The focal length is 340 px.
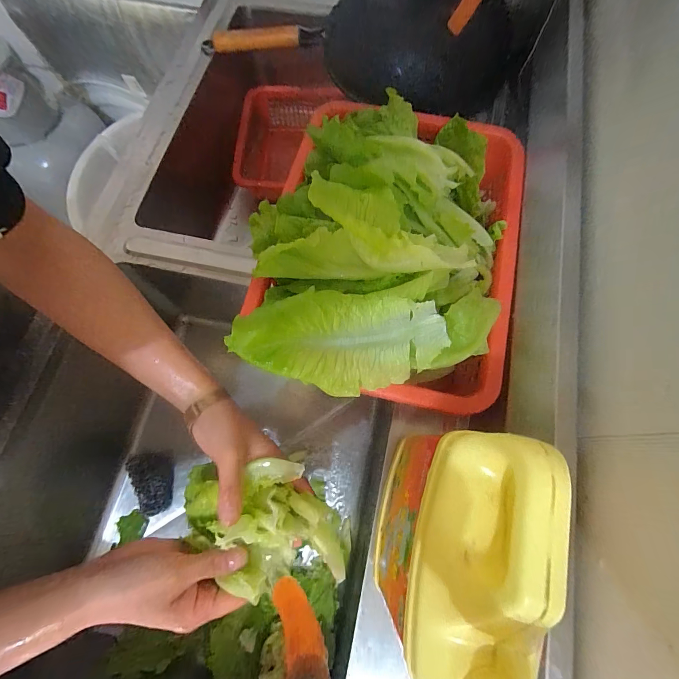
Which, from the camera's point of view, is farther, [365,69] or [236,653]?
[365,69]

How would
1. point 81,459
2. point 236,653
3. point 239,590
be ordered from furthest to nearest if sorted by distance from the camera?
point 81,459
point 236,653
point 239,590

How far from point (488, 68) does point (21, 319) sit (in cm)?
79.5

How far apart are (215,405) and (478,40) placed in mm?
661

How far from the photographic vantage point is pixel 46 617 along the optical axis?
0.819 feet

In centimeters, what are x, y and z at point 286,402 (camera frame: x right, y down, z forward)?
(-9.7, 11.6, 61.8)

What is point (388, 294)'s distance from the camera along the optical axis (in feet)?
0.990

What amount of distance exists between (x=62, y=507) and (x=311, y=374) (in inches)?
18.17

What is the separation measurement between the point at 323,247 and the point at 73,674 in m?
0.603

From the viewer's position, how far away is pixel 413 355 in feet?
0.979

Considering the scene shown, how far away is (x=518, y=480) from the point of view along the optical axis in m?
0.172

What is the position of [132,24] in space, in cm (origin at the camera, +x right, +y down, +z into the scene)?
(-44.3, -67.2, 72.2)

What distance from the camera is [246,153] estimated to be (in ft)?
2.696

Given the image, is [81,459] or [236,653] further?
[81,459]

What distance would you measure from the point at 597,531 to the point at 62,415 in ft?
2.084

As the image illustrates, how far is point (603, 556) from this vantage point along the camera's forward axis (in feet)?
0.741

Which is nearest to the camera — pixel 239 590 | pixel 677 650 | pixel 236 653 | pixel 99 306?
pixel 677 650

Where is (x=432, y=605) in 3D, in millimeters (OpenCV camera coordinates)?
(51, 147, 186)

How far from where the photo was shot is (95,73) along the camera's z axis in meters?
0.872

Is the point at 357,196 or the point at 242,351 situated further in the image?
the point at 357,196

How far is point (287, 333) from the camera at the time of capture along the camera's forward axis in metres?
0.265

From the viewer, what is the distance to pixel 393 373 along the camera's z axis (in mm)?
293

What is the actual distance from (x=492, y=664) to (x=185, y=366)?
0.312m
